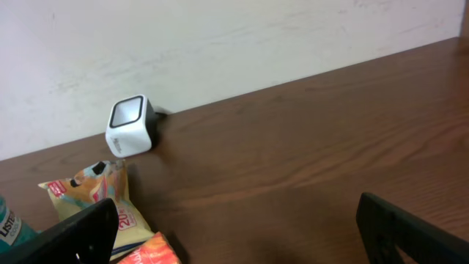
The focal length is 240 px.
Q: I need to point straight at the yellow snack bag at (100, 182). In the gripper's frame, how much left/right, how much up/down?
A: 0.209 meters left, 0.156 meters down.
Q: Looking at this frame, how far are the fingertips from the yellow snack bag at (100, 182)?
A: About 0.348 meters.
